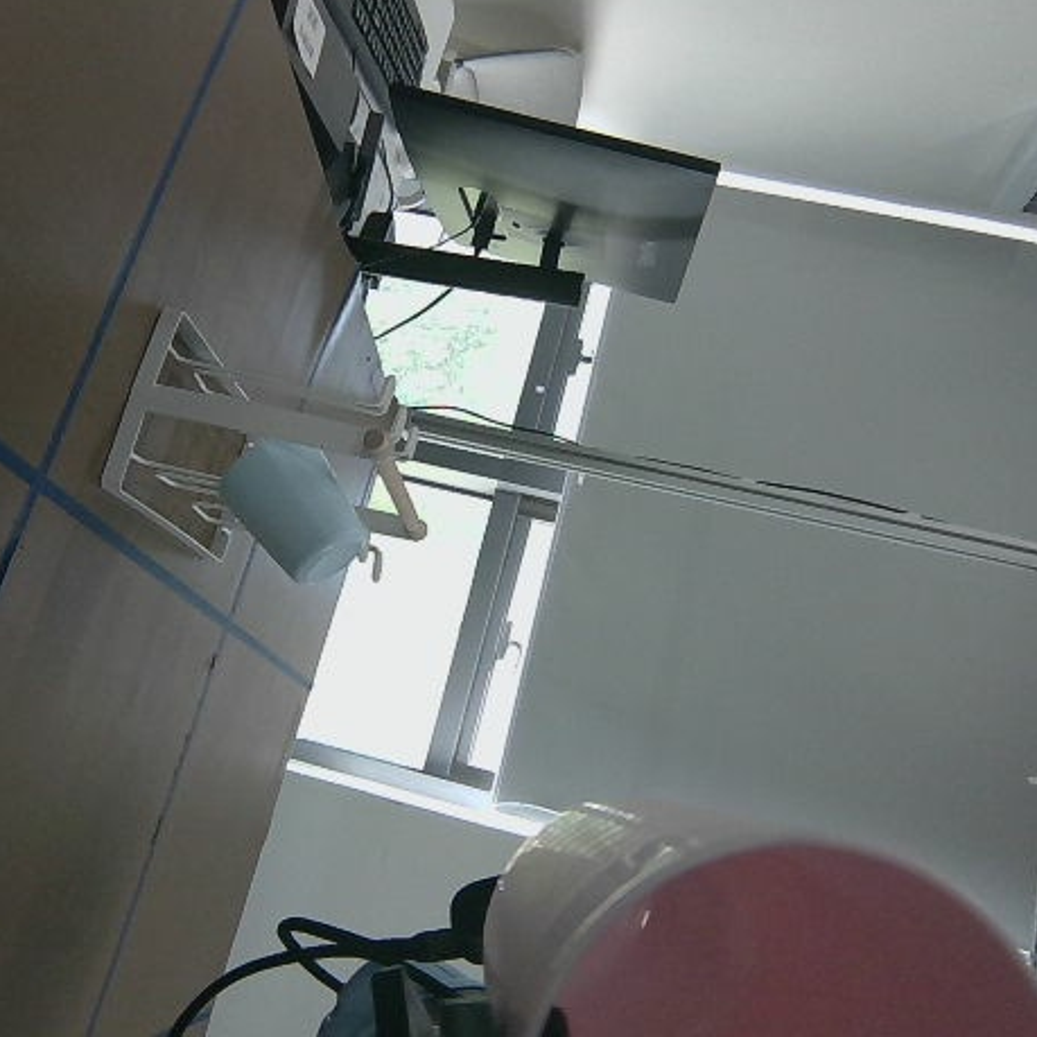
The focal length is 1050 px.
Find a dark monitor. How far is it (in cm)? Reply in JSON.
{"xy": [550, 195], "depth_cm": 110.9}
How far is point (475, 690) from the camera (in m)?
2.721
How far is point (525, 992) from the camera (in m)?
0.223
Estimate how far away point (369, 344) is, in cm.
124.5
